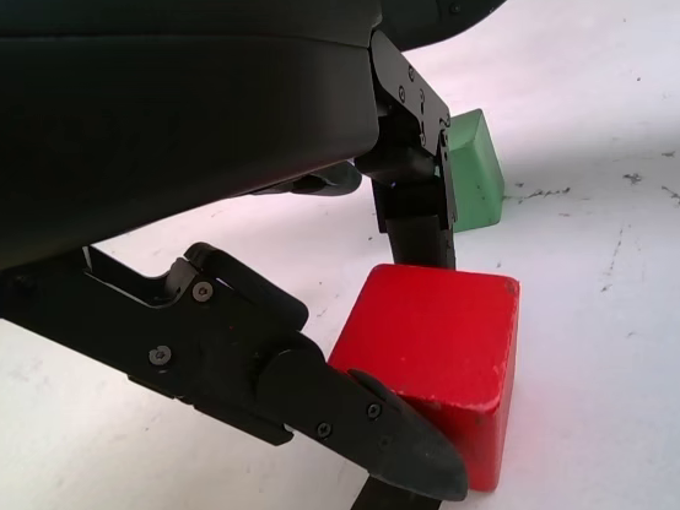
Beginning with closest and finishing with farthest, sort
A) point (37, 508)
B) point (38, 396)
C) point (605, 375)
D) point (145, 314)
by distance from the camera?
1. point (145, 314)
2. point (605, 375)
3. point (37, 508)
4. point (38, 396)

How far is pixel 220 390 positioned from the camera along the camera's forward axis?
0.085 meters

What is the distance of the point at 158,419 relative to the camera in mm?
244

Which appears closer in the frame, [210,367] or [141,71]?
[141,71]

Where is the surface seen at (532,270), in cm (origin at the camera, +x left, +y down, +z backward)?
(-8.6, 0.7, -21.5)

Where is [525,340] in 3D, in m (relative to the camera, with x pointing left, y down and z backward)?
(-0.072, 0.033, -0.187)

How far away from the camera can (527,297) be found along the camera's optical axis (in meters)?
0.204

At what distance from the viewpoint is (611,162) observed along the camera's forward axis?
0.254 metres

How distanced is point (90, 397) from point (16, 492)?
0.193 feet

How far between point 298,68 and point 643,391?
0.149 metres

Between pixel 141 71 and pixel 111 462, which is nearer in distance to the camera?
pixel 141 71

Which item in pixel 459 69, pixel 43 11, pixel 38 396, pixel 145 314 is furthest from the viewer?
pixel 459 69

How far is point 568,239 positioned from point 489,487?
124 millimetres

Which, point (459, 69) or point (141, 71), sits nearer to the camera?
point (141, 71)

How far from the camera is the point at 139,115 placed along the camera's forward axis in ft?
0.173

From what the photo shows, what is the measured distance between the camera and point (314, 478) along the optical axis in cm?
18.0

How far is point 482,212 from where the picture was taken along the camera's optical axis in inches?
9.93

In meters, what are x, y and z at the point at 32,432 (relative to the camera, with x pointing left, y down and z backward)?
(0.186, 0.107, -0.288)

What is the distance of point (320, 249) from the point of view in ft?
1.012

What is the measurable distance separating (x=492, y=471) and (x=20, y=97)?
0.141 metres

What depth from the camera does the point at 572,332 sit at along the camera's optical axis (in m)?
0.181

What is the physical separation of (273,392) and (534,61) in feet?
1.373

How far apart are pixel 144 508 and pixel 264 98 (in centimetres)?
20.3
